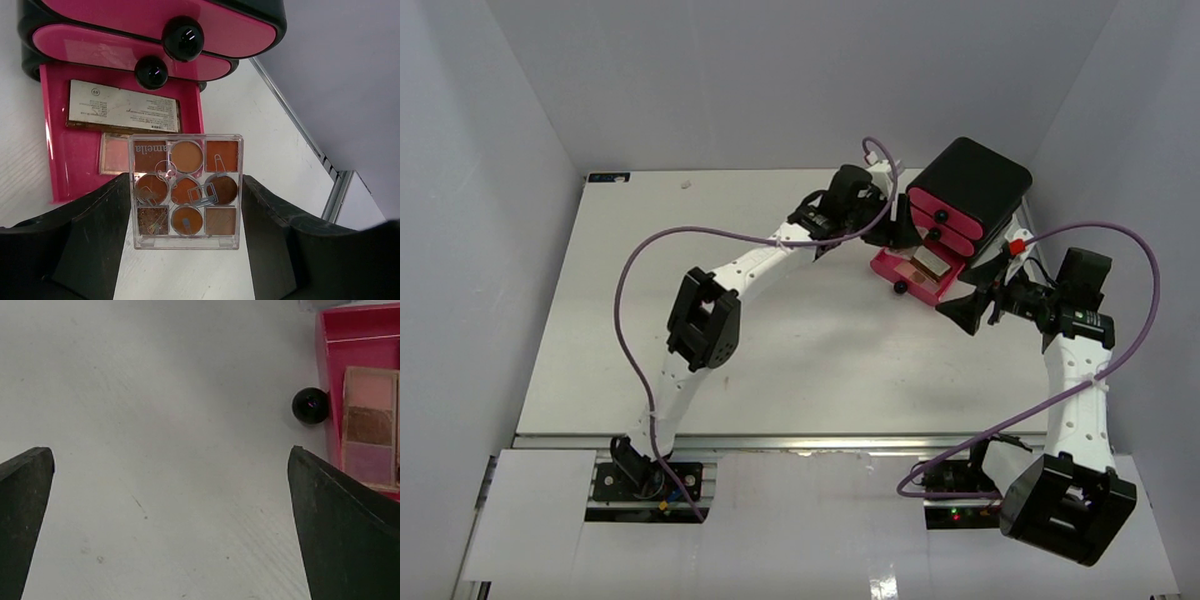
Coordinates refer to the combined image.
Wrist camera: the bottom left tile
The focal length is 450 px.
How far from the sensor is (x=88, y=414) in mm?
400

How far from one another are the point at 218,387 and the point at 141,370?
7.5 cm

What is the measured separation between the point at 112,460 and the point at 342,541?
300 mm

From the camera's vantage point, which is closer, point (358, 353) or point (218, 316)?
point (358, 353)

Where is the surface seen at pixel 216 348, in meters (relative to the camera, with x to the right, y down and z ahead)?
(0.015, -0.096, 0.412)

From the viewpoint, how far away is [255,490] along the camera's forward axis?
1.197ft

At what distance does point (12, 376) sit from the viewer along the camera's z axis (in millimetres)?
421

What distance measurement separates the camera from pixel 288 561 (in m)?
0.345

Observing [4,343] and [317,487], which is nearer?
[317,487]

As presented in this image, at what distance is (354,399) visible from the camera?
0.366m

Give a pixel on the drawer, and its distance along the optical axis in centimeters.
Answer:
(358,325), 38.3 centimeters

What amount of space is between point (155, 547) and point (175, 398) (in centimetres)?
13.1

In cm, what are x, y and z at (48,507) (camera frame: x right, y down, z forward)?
(-12.7, 4.8, 37.4)

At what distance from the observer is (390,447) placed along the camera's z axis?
1.141 ft

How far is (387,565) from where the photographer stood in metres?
0.082

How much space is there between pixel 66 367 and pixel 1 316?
0.337 ft

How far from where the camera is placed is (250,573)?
34.4 centimetres

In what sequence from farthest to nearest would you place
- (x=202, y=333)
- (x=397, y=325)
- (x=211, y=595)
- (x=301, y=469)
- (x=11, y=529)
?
(x=202, y=333) > (x=397, y=325) > (x=211, y=595) > (x=301, y=469) > (x=11, y=529)
